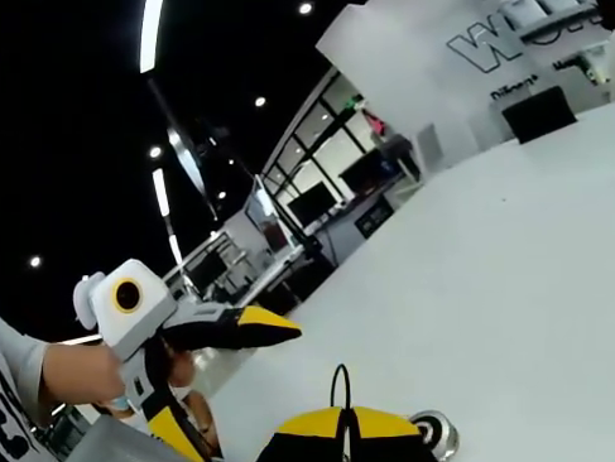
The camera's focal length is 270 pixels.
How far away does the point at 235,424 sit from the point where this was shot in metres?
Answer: 0.327 metres
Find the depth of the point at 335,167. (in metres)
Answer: 3.918 metres
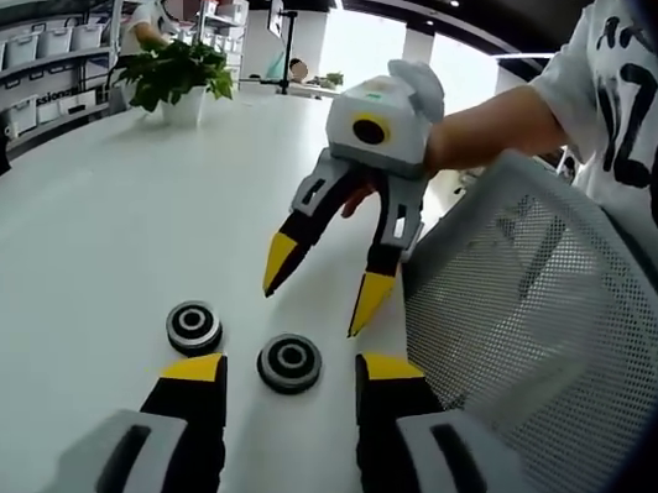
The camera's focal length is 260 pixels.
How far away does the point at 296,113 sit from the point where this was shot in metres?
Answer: 0.998 metres
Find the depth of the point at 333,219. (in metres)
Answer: 0.353 metres
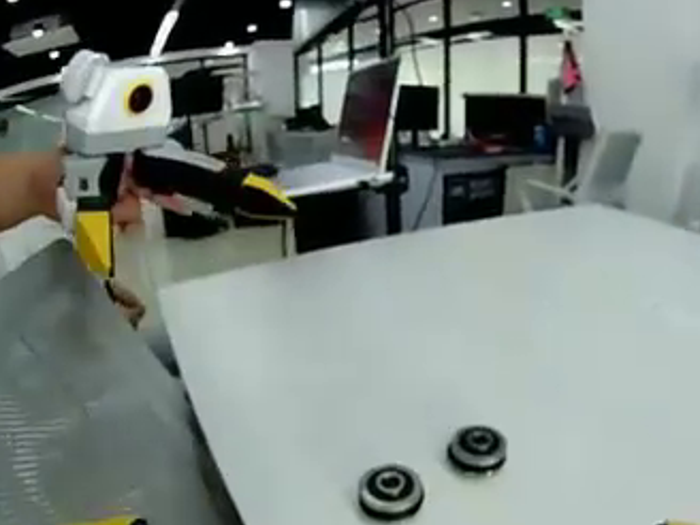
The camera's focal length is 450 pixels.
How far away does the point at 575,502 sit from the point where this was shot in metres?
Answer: 0.256 metres
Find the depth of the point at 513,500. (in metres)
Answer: 0.268 metres
